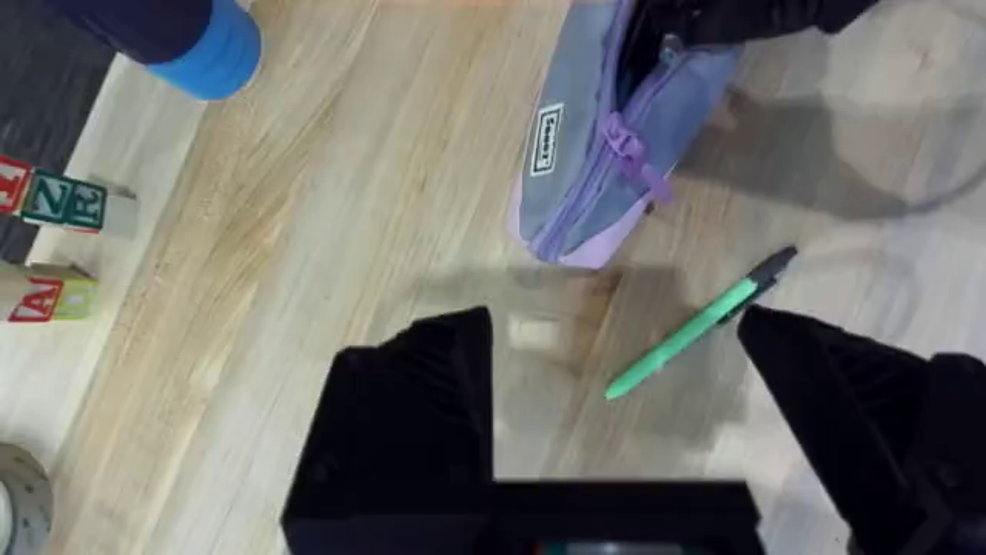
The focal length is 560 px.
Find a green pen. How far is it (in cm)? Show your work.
Pixel: (758, 282)
Opposite edges: (609, 399), (797, 250)
Size in the image = √((797 − 609)² + (399 − 250)²) = 240 px
True size ≈ 14.6 cm
Depth = focal length × true size ÷ size in the image = 560 × 14.6 ÷ 240 = 34.1 cm
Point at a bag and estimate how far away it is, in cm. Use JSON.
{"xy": [618, 121], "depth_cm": 27.1}
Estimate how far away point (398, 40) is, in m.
0.394
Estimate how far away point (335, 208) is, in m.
0.390
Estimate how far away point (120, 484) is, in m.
0.396
